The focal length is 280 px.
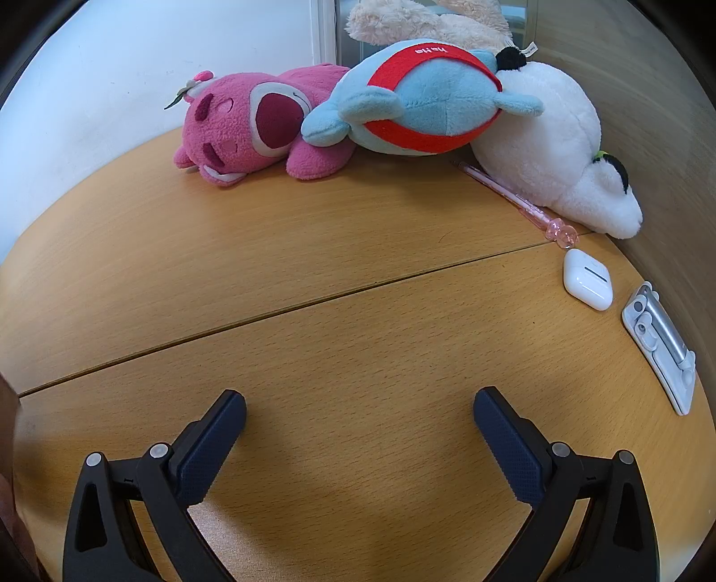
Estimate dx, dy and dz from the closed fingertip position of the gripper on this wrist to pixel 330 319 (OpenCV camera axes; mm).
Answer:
(-15, -32, 16)

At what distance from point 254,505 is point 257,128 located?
0.25 meters

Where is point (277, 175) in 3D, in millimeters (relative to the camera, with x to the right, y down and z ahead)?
(-76, -129, 232)

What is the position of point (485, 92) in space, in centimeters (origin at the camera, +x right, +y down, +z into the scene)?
(7.8, -13.3, 11.4)

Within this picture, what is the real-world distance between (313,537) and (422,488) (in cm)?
5.1

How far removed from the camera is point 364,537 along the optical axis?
3.33 inches

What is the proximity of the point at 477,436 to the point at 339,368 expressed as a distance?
0.241 ft

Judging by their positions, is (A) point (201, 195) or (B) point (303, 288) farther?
(A) point (201, 195)

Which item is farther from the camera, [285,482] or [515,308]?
[515,308]

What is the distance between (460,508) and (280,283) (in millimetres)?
152

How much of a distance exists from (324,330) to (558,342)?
14.1 centimetres

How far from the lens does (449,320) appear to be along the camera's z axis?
146 millimetres

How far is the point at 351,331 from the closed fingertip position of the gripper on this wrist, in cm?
3.0

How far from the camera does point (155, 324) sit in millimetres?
140

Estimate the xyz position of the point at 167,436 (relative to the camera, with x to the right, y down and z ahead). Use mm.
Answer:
(-96, 63, 104)

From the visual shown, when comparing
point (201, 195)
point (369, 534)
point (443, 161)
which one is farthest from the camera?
point (443, 161)

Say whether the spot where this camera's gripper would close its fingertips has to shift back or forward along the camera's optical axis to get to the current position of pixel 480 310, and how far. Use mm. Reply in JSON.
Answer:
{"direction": "forward", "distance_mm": 21}

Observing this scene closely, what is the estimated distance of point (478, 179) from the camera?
9.13 inches

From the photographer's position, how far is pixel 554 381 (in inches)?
4.84

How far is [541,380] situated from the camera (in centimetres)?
12.4

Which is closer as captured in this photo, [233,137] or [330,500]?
[330,500]

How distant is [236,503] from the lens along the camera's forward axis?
90mm

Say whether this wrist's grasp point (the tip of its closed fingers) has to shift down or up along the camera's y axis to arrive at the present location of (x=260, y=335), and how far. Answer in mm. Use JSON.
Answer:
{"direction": "up", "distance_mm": 24}

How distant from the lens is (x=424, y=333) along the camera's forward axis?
0.463ft

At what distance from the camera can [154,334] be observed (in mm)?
136

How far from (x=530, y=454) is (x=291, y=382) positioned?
0.344 ft

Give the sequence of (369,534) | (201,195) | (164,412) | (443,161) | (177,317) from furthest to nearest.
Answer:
1. (443,161)
2. (201,195)
3. (177,317)
4. (164,412)
5. (369,534)
